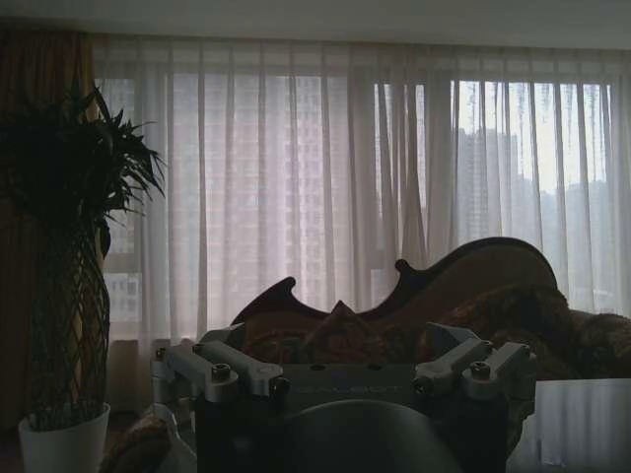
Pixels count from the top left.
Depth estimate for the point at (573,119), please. 102.9 inches
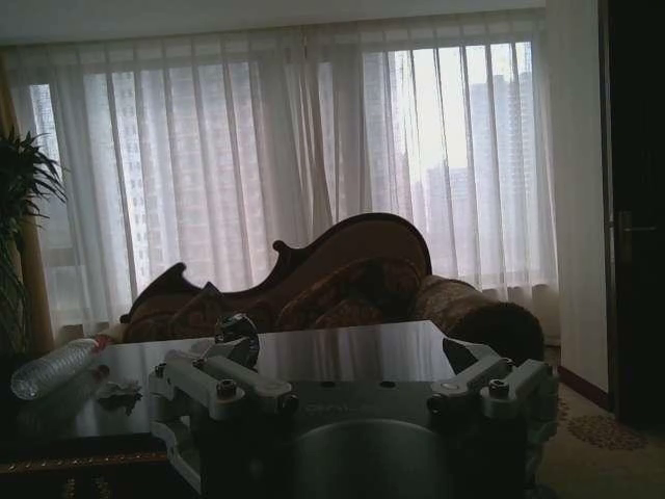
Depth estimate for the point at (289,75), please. 107.4 inches
